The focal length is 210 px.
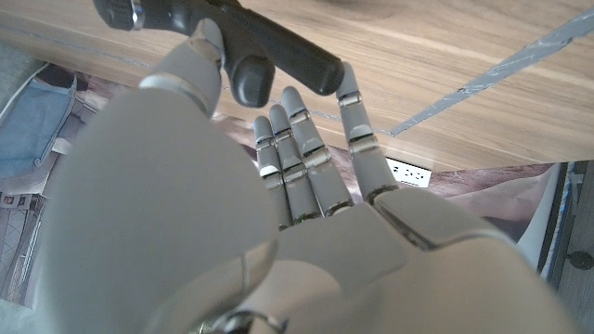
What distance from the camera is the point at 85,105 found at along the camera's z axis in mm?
781

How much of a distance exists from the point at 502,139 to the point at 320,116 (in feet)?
0.938

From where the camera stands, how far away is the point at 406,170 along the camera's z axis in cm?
59.0

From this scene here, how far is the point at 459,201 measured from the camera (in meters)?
0.603

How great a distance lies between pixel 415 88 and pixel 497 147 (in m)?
0.205

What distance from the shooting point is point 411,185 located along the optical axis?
0.617 meters

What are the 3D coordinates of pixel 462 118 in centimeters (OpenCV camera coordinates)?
(22.3, -6.5, 27.1)

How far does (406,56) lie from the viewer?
0.196 m

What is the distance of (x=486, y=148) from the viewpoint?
1.116 feet

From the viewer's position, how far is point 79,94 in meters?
0.783

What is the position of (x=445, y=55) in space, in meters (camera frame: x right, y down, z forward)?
(0.133, -0.094, 0.180)

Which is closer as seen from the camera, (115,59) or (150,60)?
(150,60)

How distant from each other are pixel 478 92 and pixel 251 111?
1.578ft

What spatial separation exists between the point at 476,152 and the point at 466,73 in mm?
247

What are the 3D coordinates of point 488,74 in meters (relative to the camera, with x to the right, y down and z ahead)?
(0.176, -0.081, 0.186)

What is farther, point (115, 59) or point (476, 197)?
point (476, 197)

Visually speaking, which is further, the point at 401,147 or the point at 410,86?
the point at 401,147

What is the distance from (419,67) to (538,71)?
8.4 centimetres

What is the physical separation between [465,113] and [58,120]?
120.7 centimetres

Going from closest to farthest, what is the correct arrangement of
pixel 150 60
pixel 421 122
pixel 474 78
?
pixel 474 78 < pixel 421 122 < pixel 150 60

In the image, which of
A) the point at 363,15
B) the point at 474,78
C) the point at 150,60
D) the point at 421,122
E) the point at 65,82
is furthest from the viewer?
the point at 65,82

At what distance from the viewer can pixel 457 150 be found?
1.280ft

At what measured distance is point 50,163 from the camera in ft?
2.547
